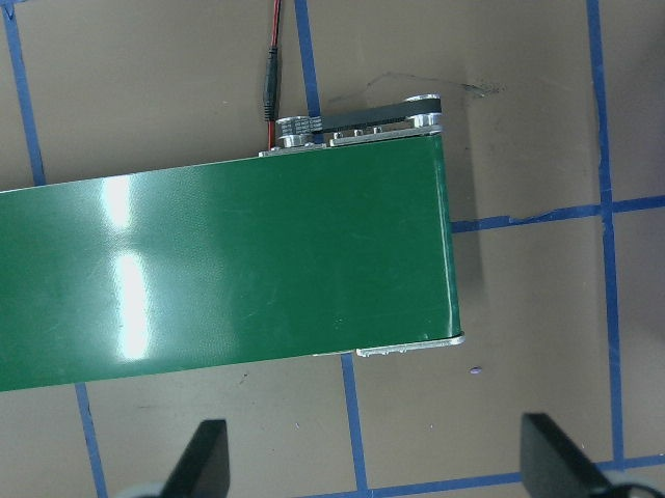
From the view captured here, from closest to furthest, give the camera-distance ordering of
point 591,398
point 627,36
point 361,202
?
point 361,202
point 627,36
point 591,398

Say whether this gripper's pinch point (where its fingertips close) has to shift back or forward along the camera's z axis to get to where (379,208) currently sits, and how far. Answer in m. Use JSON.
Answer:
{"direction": "forward", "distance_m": 0.189}

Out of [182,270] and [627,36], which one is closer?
[182,270]

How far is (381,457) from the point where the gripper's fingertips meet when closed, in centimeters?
31.7

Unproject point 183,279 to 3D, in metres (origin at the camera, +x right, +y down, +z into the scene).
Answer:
(-0.116, 0.025, 0.357)

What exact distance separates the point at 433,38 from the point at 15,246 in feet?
1.20

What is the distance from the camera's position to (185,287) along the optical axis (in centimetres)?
35.8

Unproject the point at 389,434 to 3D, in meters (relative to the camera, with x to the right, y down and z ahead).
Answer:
(0.046, 0.174, 0.441)

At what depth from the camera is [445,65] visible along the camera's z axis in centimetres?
39.9

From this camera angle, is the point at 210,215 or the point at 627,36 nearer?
the point at 210,215

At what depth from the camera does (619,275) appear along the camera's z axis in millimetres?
420

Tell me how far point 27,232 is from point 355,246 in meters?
0.24

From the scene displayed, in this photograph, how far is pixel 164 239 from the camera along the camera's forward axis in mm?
354

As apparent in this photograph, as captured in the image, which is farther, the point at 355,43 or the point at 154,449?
the point at 154,449

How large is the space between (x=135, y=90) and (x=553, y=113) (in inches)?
13.85

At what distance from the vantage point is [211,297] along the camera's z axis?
1.176 feet

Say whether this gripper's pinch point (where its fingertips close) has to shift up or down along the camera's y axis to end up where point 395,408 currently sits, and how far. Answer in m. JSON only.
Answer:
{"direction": "down", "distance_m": 0.088}

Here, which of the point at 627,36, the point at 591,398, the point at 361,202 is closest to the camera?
the point at 361,202

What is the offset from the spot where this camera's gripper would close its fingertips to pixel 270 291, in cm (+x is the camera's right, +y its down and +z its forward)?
(-6.1, -2.6, 19.8)

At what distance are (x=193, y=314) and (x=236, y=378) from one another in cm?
10.4

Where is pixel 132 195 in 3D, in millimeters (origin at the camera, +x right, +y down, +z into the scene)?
(-150, -37, 350)

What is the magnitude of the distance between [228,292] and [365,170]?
5.33 inches

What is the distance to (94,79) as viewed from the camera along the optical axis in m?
0.40

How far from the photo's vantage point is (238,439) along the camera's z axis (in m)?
0.44

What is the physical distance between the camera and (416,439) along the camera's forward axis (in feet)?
1.45

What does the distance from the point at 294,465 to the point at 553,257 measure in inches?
11.85

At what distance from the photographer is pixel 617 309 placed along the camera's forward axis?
0.42 meters
